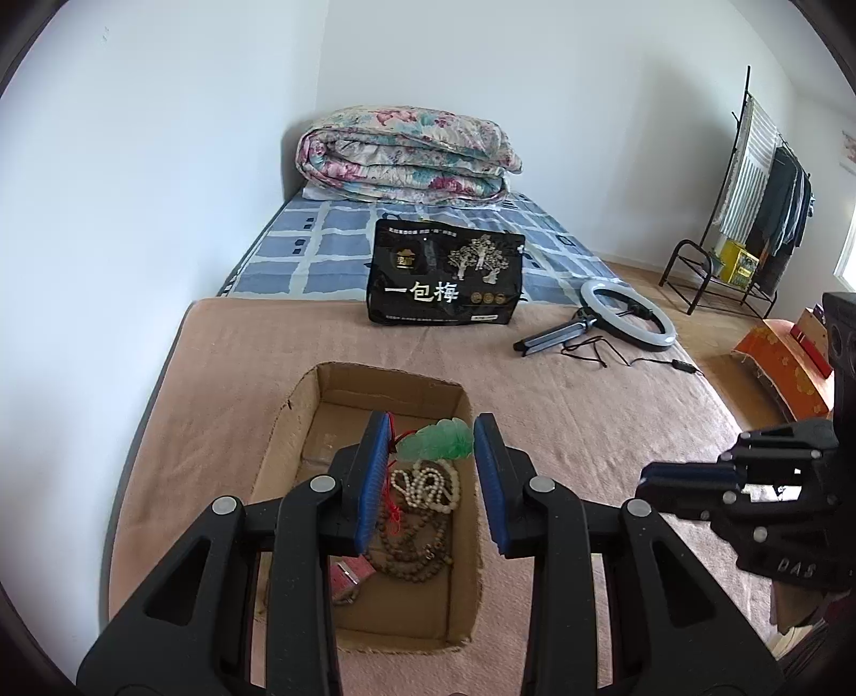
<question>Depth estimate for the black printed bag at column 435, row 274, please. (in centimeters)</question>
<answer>About 47.5cm.</answer>
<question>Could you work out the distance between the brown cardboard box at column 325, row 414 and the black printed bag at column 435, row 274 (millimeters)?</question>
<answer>About 251mm.</answer>
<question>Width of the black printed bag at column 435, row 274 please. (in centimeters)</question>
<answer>About 14.8cm.</answer>
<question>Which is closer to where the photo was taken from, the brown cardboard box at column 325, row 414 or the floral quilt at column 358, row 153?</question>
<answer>The brown cardboard box.</answer>
